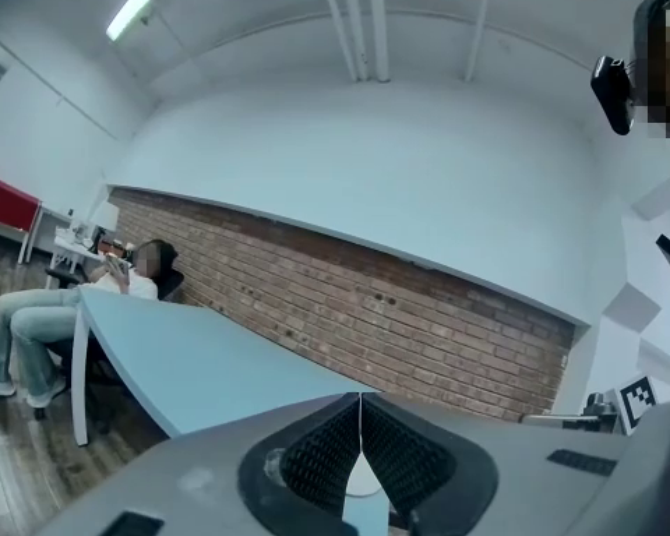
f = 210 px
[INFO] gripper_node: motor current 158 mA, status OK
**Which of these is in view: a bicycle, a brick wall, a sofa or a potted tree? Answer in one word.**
Wall

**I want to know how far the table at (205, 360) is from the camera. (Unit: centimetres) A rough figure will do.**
59 centimeters

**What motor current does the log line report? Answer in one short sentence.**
The log line reports a motor current of 158 mA.

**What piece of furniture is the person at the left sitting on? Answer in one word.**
Chair

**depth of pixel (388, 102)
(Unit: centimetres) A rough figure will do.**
129 centimeters

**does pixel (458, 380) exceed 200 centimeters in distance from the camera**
no

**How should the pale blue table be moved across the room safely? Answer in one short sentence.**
Lift it from both ends with two people rather than dragging it.

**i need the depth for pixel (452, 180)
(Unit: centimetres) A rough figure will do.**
101 centimeters

